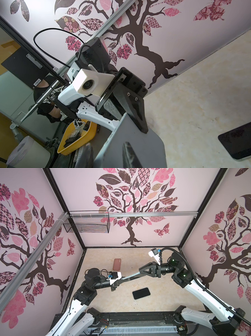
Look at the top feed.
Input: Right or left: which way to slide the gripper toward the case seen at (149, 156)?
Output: right
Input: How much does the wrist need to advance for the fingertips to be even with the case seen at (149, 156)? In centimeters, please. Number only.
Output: 3.0
